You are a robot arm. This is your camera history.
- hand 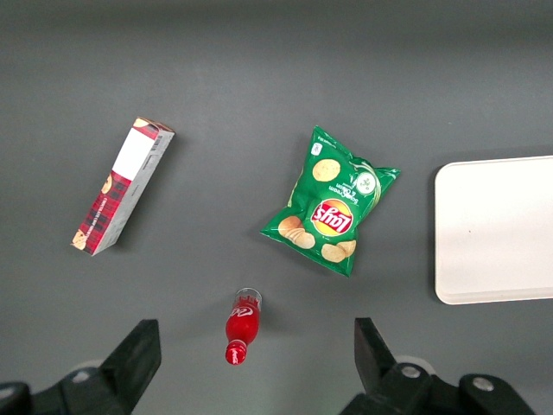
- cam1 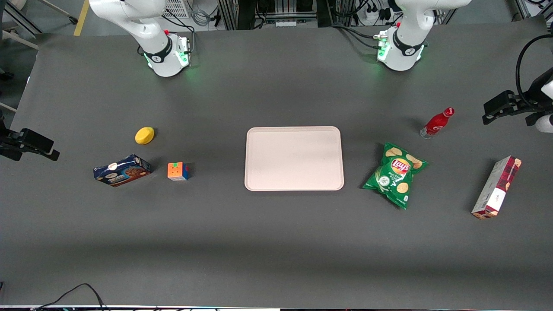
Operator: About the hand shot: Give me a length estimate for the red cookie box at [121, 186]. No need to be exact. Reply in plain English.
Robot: Physically, the red cookie box at [121, 186] is about 229 mm in length.
